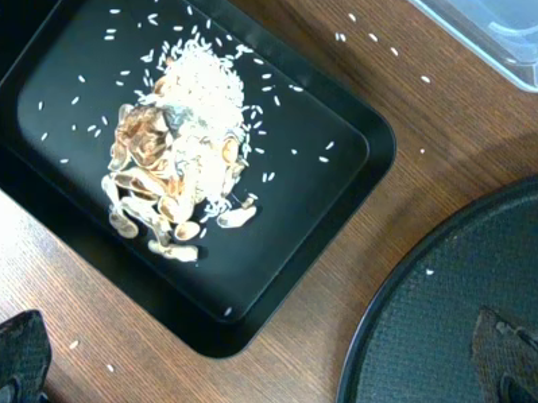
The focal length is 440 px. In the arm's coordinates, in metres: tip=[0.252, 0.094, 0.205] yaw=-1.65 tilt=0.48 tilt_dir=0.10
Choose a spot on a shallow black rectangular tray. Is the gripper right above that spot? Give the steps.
Shallow black rectangular tray: at (37, 49)
Spot straight below the gripper: (289, 230)
Error right in the picture ≈ -0.190 m
Error up in the picture ≈ 0.131 m
Picture right, in the arm's axes = (cos(yaw), sin(yaw)) = (cos(-1.65), sin(-1.65)) = (-0.079, -0.997)
Picture up, in the arm's axes = (-sin(yaw), cos(yaw)) = (0.997, -0.079)
Move = error right × picture right + error up × picture up = -0.190 × (-0.079, -0.997) + 0.131 × (0.997, -0.079) = (0.146, 0.179) m
New position = tip + move = (0.252, 0.094) + (0.146, 0.179) = (0.398, 0.273) m
Distance to move = √(0.146² + 0.179²) = 0.231 m
Lined up (within 0.02 m)? 0.231 ≥ 0.02, so no
